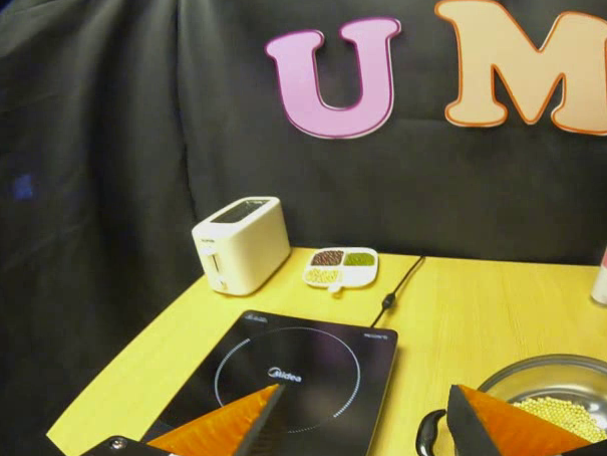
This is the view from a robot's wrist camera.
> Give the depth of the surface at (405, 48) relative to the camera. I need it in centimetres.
47.5 centimetres
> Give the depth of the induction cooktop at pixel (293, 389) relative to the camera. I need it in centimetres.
35.0 centimetres
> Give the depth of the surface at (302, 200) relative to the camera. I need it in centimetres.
72.8 centimetres
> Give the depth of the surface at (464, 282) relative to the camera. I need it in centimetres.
55.8 centimetres
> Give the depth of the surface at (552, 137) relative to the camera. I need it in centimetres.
42.1 centimetres
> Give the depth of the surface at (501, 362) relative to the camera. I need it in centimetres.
35.9 centimetres
